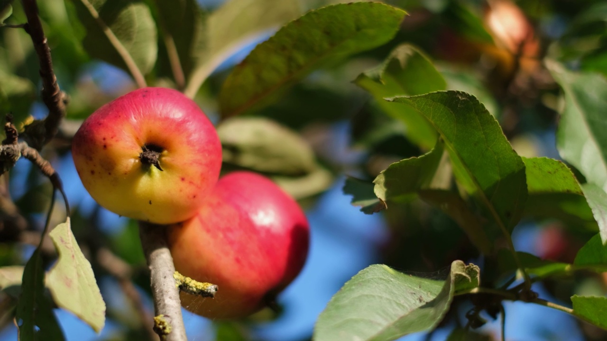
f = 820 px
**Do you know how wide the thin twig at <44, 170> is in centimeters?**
About 0.4 centimetres across.

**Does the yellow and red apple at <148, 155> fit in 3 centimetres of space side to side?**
no

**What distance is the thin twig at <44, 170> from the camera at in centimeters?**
It's about 31.1 centimetres away.

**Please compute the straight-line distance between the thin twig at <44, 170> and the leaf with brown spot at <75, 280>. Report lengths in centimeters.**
It's about 5.8 centimetres.

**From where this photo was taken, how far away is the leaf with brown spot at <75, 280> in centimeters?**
Its depth is about 27.3 centimetres.

